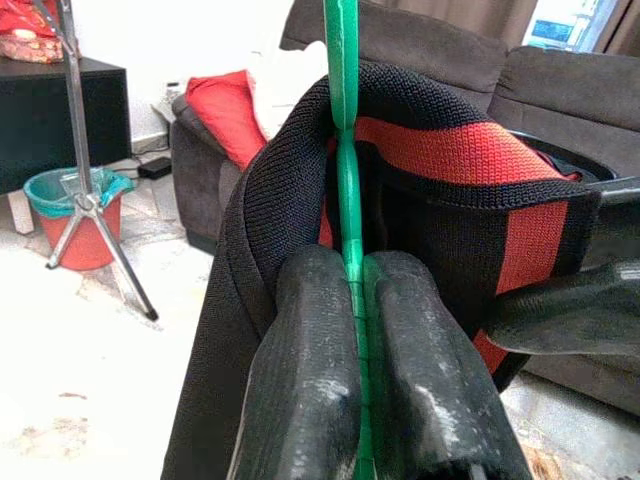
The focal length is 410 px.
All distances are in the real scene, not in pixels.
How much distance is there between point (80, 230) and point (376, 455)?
1.197 metres

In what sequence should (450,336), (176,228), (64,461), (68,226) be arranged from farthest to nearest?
(176,228) → (68,226) → (64,461) → (450,336)

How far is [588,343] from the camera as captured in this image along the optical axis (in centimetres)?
10.8

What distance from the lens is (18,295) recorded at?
3.355 feet

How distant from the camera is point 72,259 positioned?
1.100m

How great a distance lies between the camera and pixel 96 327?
99.2 cm

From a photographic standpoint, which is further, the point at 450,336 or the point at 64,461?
the point at 64,461

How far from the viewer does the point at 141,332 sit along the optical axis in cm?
100.5

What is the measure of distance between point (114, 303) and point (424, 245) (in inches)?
44.03

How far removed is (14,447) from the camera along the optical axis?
2.513 ft

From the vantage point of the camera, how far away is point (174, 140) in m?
1.141

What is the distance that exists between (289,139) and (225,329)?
0.052 m

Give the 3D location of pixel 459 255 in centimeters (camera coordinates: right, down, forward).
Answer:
(3.8, 0.4, 11.1)

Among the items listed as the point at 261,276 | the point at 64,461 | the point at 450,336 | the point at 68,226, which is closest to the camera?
the point at 450,336

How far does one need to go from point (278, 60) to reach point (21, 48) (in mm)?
709

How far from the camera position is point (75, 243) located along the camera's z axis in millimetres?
1082

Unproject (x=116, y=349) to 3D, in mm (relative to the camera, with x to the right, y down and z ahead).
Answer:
(-492, 261, 957)

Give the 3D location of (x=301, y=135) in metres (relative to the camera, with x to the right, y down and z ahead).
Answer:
(-0.005, -0.026, 0.100)

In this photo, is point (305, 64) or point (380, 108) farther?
point (305, 64)

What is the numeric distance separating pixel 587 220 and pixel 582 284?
16mm

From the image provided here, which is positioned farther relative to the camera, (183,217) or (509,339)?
(183,217)

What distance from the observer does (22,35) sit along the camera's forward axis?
3.587 feet

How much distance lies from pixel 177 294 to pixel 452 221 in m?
1.121
